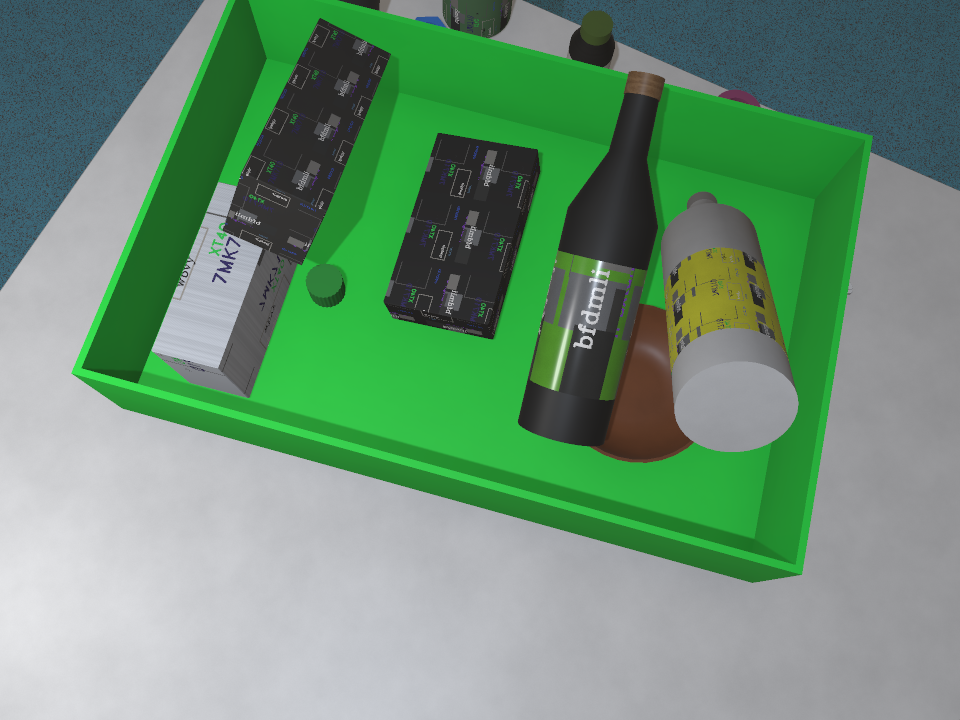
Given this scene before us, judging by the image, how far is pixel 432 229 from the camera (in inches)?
33.74

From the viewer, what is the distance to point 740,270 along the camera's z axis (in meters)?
0.734

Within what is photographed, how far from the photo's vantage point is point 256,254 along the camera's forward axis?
0.784 meters

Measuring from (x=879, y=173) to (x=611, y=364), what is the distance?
420 mm

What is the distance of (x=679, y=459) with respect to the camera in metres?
0.846

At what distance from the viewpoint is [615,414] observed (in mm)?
852

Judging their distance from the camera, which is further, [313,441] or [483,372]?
[483,372]

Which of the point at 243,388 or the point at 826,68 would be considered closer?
the point at 243,388

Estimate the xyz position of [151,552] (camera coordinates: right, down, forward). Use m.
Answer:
(-0.293, 0.171, 0.809)

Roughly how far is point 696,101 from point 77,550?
68.8 centimetres

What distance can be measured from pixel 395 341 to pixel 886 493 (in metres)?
0.482

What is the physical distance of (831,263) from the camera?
818 mm

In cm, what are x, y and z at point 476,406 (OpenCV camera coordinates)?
(-0.3, 4.4, 85.4)

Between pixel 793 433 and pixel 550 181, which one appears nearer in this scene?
pixel 793 433

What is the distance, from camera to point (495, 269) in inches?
32.89

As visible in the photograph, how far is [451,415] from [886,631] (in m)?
0.436

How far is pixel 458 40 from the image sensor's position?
83.9 cm
